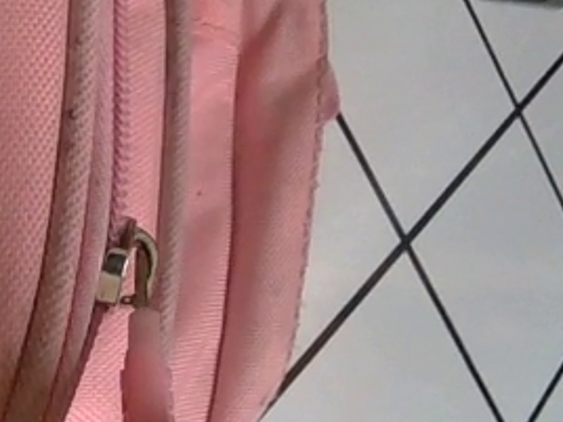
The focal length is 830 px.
Compute the depth of the point at [364, 307] in camera coordinates.
(A) 58.7 centimetres
(B) 30.0 centimetres
(C) 15.3 centimetres

B

Estimate how far from the lens the point at [522, 370] is.
(A) 149.7 centimetres
(B) 36.1 centimetres
(C) 58.0 centimetres
(D) 93.2 centimetres

B

Tell me if the point at [456, 124] is nearer to the camera than 50 centimetres.
(A) No
(B) Yes

B

How far away does the point at [559, 150] sit from the point where this was shot?
(A) 18.7 centimetres
(B) 39.9 centimetres

B

I want to know how far the point at [467, 206] is from the camera.
(A) 52.9 centimetres
(B) 22.8 centimetres
(C) 15.0 centimetres
(D) 34.7 centimetres

D

What's the distance from my viewpoint to the point at [391, 416]?
(A) 30.4 centimetres
(B) 64.0 centimetres

A

